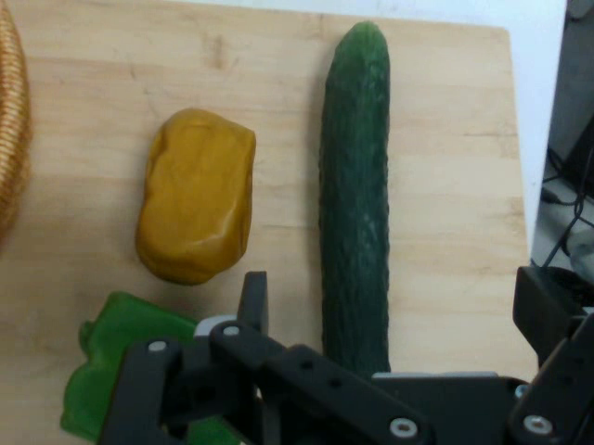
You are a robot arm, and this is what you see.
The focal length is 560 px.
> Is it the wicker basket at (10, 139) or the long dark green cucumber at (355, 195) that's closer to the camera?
The wicker basket
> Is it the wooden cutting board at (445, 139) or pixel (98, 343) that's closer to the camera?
Pixel (98, 343)
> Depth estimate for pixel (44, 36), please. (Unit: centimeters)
33.8 centimeters
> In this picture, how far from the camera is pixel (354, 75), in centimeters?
31.3 centimeters
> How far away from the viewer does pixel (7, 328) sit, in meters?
0.293 meters
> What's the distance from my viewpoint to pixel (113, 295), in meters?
0.255 meters
